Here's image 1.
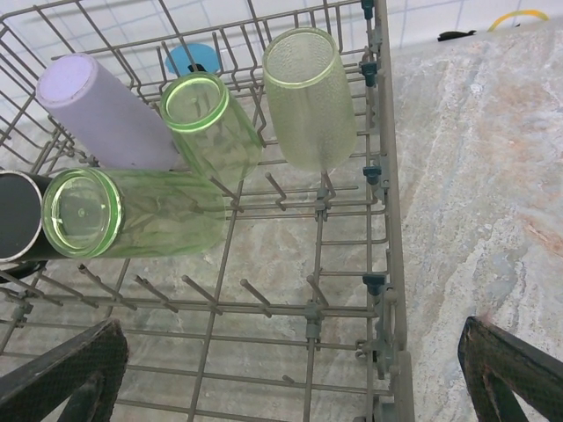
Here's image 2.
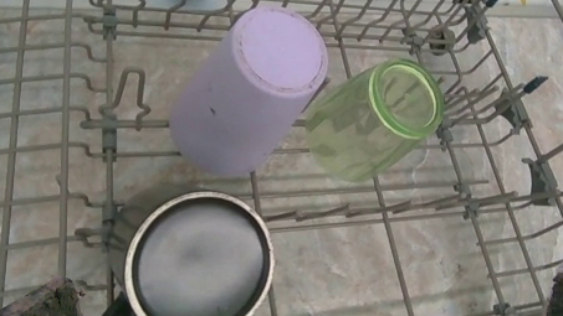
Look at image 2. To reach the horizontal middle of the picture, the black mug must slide right.
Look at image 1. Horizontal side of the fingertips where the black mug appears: left
